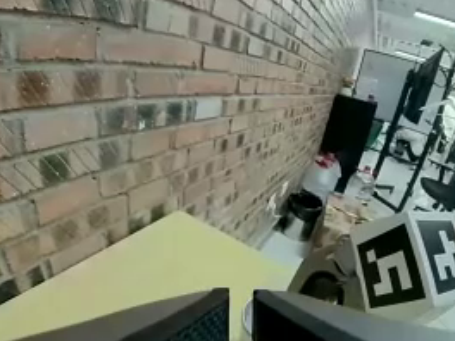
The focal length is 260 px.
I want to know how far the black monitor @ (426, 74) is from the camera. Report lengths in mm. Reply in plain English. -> In camera coordinates, the black monitor @ (426, 74) has a depth of 1938 mm.
